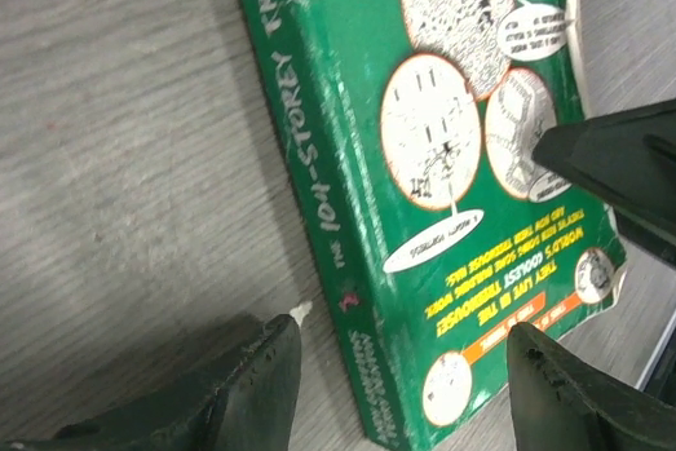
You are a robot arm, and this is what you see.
Distance of the green book from the lens? Use a full sentence.
The green book has a depth from the camera of 15.7 centimetres.

how far is the green book off the gripper centerline, left or right? Use a full sentence.
Compared with the fingertips, the green book sits off to the side by 0.4 centimetres right.

